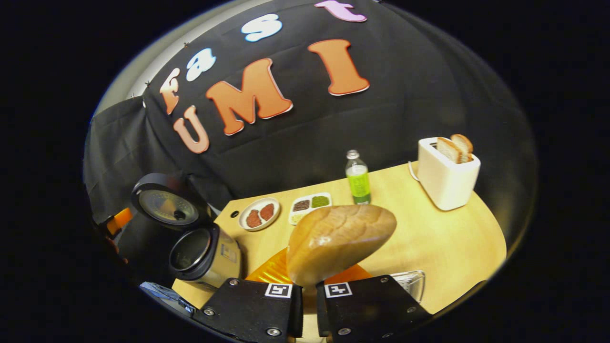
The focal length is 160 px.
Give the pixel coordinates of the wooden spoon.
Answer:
(340, 240)

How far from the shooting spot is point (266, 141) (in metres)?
0.63

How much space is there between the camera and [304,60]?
41.5 cm

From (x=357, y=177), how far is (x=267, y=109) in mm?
451

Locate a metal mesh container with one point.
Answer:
[410,281]

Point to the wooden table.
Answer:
[438,238]

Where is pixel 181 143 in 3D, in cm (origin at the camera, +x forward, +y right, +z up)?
(66.4, -74.1, 21.5)

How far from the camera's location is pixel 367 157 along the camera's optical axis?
594 millimetres

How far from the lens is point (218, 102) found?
1.754 feet

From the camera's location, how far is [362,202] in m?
0.42

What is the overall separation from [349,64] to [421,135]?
43.3 cm

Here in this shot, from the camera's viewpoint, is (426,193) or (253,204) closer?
(426,193)

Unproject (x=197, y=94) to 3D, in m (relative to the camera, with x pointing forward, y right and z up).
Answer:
(0.501, -0.534, 0.448)

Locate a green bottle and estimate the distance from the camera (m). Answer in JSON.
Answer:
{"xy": [358, 178], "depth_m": 0.386}

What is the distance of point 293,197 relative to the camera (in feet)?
2.13

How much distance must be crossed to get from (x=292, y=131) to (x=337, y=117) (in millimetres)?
185

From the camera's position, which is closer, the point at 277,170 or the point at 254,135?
the point at 254,135

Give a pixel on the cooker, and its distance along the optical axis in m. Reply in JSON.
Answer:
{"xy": [205, 254], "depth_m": 0.245}

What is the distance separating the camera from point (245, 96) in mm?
521

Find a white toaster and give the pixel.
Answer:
[445,174]

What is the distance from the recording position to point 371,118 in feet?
1.66

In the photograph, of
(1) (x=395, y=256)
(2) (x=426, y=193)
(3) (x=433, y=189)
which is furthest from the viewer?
(2) (x=426, y=193)

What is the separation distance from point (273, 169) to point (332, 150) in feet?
0.95
